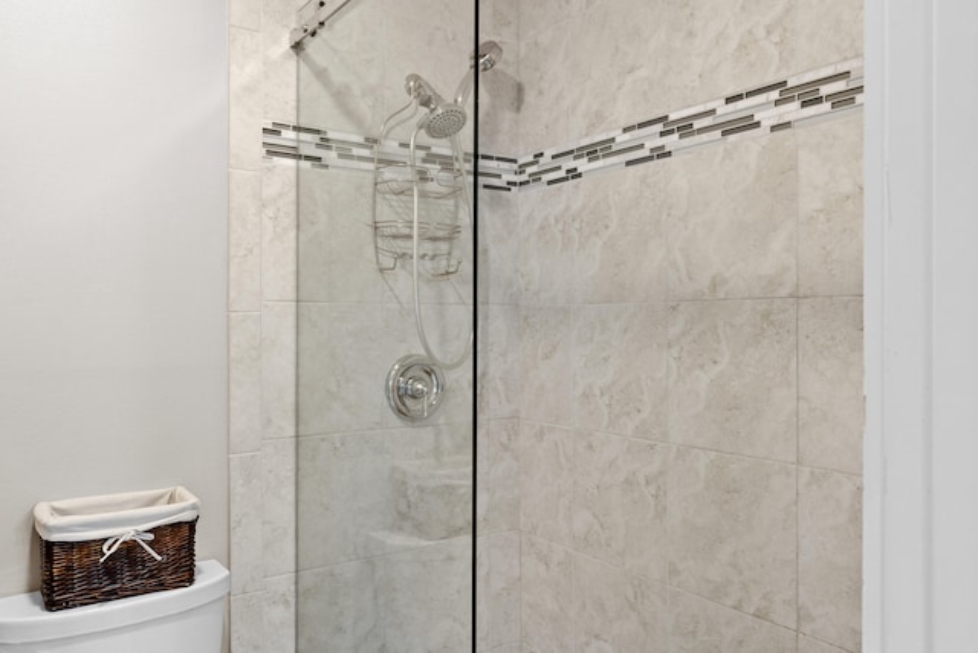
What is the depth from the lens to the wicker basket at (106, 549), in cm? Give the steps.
Edges: (39, 556), (195, 538)
Actual span across the line of sight ≈ 29.5 cm
Span in pixels = √((195 - 39)² + (556 - 538)²) = 157 px
Focal length ≈ 690 px
Distance = focal length × actual span / span in pixels = 690 × 29.5 / 157 = 129.6 cm
